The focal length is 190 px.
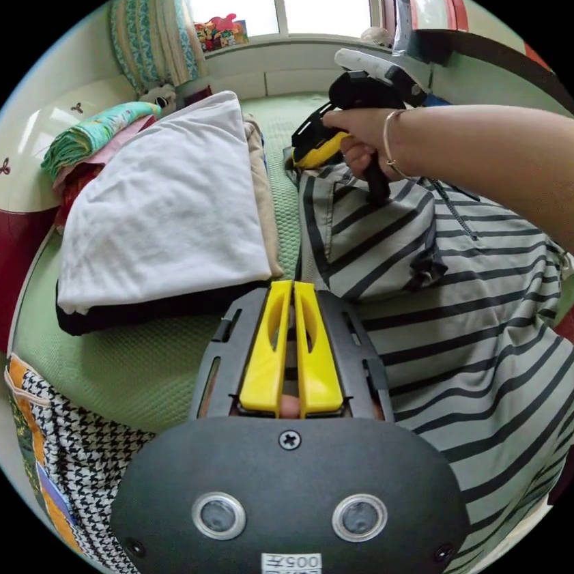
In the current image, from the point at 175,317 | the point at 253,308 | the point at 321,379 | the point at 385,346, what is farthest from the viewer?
the point at 175,317

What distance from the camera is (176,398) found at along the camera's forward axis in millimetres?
143

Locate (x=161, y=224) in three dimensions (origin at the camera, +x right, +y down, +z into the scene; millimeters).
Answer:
(-106, -53, 137)

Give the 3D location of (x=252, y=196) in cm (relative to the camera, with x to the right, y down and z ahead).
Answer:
(-3.1, -8.1, 16.0)

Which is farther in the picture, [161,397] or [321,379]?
[161,397]

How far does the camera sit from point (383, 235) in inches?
6.40

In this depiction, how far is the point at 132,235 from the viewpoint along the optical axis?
129mm

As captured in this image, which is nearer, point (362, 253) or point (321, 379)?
point (321, 379)

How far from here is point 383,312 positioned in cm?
14.7

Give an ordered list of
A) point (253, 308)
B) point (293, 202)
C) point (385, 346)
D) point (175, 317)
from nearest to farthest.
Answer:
point (253, 308) → point (385, 346) → point (175, 317) → point (293, 202)

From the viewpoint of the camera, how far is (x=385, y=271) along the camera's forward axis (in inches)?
5.81

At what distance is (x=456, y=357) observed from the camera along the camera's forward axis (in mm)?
122

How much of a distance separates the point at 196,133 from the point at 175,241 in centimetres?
15.5

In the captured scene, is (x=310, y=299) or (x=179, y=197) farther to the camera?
(x=179, y=197)

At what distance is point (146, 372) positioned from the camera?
15.0 centimetres

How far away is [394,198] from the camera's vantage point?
0.195m

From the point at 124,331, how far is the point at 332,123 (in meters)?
0.307

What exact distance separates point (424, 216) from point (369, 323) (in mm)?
147

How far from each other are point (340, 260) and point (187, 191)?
0.150m

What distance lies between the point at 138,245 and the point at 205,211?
0.064 meters

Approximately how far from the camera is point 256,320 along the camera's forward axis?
9.1 cm

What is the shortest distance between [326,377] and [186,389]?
143 millimetres

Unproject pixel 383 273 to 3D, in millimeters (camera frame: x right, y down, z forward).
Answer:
(80, -12, 147)
